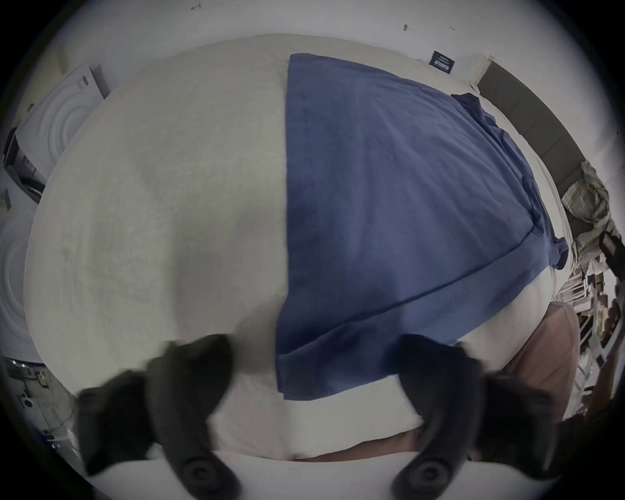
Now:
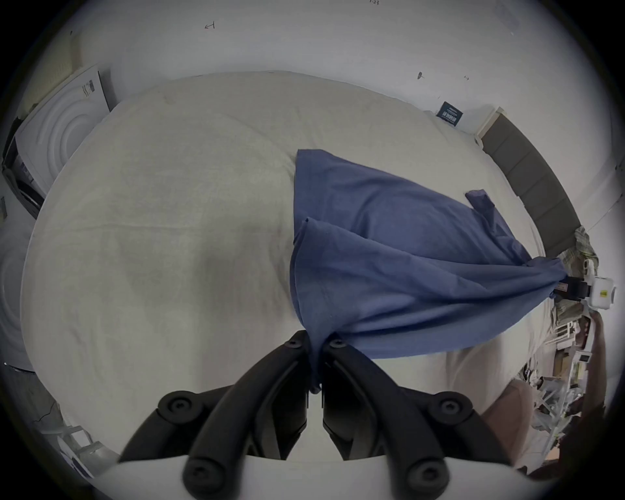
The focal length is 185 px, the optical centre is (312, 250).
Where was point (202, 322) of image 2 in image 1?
[199, 164]
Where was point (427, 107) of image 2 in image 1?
[418, 56]
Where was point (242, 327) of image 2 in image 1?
[242, 158]
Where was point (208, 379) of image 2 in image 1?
[193, 221]
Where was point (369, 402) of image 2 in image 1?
on the gripper
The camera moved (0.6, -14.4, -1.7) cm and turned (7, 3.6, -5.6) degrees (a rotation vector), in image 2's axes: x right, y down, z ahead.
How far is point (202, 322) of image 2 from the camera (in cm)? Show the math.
Match in image 1: (199, 164)
Lens distortion: too large to triangulate
Estimated depth ≈ 15.6 cm
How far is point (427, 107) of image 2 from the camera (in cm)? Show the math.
Match in image 1: (418, 56)
Lens distortion: too large to triangulate
Estimated depth ≈ 69.0 cm
